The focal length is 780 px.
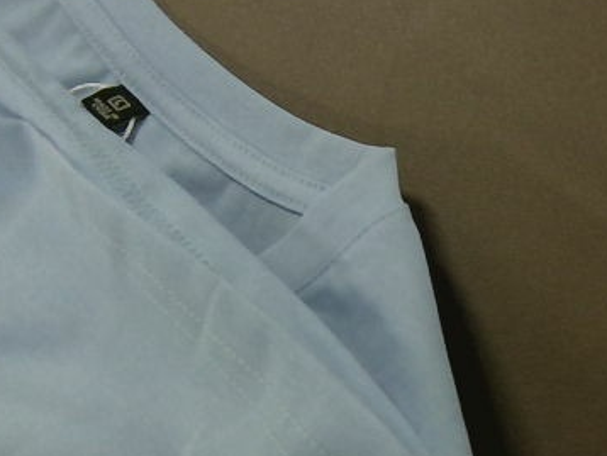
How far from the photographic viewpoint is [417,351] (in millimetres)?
206

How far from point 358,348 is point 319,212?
0.141 feet

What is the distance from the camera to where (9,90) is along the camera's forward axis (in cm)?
28.3

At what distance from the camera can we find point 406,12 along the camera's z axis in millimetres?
228

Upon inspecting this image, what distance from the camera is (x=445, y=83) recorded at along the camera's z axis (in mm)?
221

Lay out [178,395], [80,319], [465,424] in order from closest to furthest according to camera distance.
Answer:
[465,424], [178,395], [80,319]

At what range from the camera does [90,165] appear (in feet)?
0.870

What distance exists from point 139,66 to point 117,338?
3.60 inches

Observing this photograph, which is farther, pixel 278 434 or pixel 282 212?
pixel 282 212

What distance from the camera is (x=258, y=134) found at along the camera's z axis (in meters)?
0.246

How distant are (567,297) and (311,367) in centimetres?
7.1

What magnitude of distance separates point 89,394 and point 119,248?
0.045m

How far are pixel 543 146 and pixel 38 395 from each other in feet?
0.550

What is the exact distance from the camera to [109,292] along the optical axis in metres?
0.249

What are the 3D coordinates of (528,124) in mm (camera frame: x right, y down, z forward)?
(61, -28, 211)

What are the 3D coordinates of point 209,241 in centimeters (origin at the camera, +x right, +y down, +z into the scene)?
(-2.8, 0.4, 24.2)

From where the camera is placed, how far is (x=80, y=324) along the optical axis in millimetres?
250

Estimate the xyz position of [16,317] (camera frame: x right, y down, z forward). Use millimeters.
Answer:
(-91, 29, 258)

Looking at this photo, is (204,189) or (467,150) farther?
(204,189)

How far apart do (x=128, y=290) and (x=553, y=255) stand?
0.420 ft

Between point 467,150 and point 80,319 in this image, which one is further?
point 80,319

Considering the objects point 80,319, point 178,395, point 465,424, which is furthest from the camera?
point 80,319

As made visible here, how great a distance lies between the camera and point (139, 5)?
0.265 m
